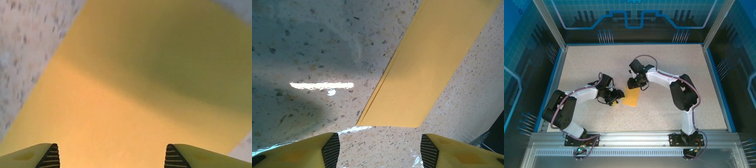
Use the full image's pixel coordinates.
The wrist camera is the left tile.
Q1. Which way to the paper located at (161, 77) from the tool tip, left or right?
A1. right

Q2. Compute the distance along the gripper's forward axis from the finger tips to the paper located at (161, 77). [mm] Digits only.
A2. 39

